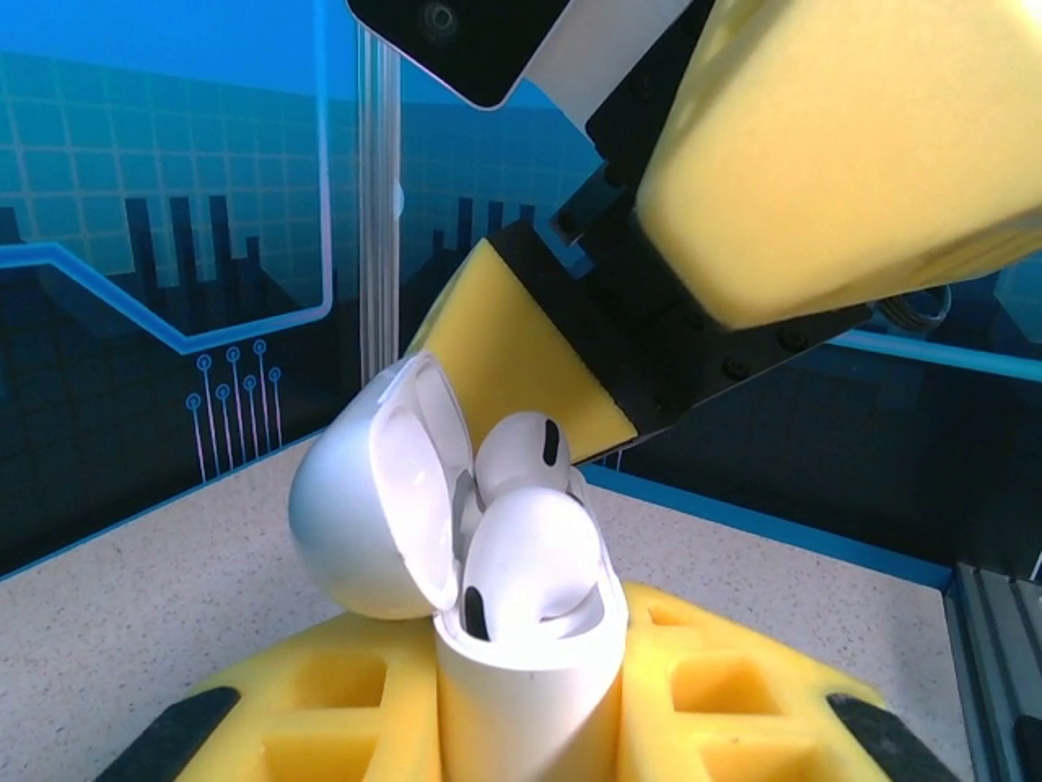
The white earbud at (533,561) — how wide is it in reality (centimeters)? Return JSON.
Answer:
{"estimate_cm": 1.4}
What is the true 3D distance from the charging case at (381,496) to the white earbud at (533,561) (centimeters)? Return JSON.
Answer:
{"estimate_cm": 1.8}
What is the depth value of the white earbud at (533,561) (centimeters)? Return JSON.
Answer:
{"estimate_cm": 6.6}
